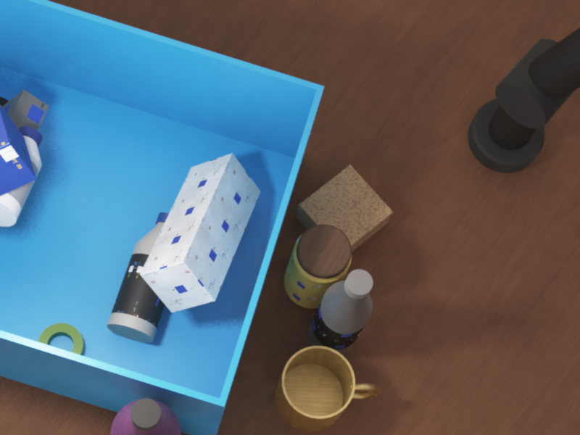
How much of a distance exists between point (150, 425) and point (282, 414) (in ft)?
1.109

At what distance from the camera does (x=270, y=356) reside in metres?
1.670

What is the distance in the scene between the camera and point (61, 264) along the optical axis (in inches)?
66.07

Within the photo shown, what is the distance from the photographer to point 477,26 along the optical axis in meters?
1.858

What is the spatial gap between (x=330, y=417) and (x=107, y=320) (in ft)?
1.023

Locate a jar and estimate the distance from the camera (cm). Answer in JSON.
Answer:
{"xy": [317, 264], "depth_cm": 156.8}

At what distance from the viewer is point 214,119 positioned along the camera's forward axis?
5.644 feet

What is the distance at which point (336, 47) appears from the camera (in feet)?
5.986

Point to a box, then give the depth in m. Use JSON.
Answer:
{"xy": [201, 234], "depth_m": 1.562}

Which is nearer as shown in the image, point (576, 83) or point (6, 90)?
point (576, 83)

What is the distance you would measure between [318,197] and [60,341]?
37.3 centimetres

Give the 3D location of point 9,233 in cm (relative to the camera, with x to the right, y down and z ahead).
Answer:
(-35.8, 2.1, 168.5)

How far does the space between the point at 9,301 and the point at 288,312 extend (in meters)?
0.352

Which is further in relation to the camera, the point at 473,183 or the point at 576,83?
the point at 473,183

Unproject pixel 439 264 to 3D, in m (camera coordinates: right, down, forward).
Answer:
(0.196, 0.061, 1.734)

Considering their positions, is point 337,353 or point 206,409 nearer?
point 206,409

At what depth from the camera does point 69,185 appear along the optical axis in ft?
5.626

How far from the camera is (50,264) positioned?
167.7 centimetres

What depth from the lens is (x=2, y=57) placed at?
5.677ft
